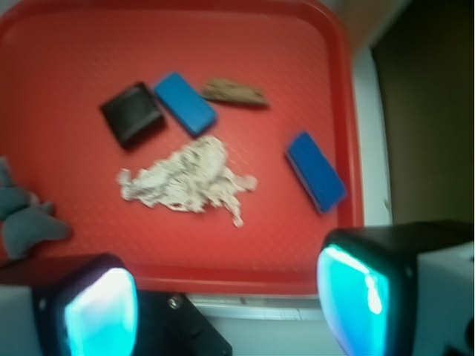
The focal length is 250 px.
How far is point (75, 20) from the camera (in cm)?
25.2
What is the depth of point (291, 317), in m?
0.22
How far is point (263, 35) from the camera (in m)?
0.26
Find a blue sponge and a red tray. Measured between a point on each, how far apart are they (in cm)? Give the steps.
Blue sponge: at (317, 170), depth ≈ 22.7 cm
Red tray: at (44, 44), depth ≈ 24.5 cm
Gap across the image ≈ 31.5 cm
Depth gap = 24.5 − 22.7 = 1.8 cm
Distance = √(gap across the image² + depth gap²) = √(31.5² + 1.8²) = 31.6 cm
